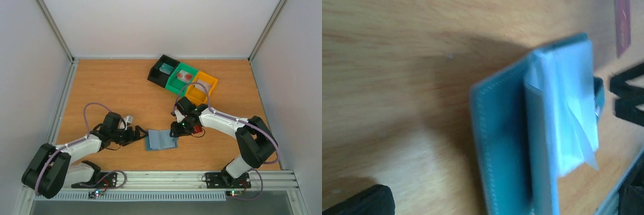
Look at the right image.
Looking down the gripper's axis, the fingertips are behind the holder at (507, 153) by 33 mm.
